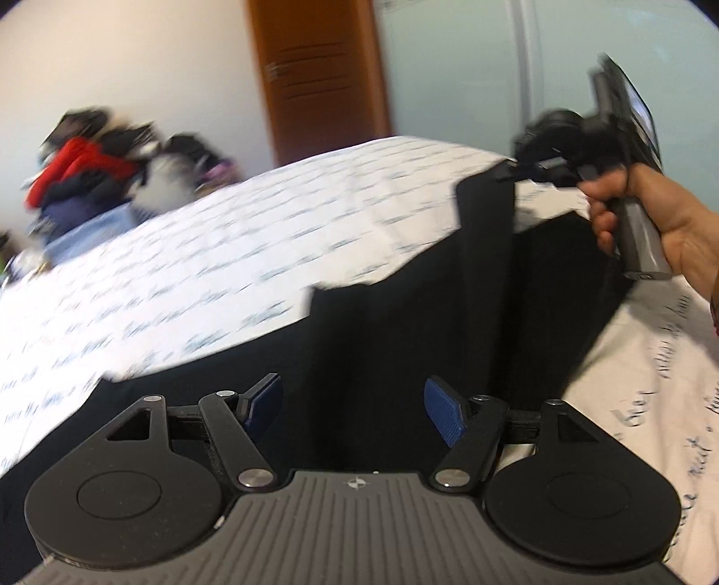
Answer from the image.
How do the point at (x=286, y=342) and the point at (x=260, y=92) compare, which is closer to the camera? the point at (x=286, y=342)
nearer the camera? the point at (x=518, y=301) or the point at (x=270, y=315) the point at (x=518, y=301)
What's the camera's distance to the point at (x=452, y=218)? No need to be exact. 38 cm
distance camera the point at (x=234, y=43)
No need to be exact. 177 cm
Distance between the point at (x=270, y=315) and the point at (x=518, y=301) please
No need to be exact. 21 cm
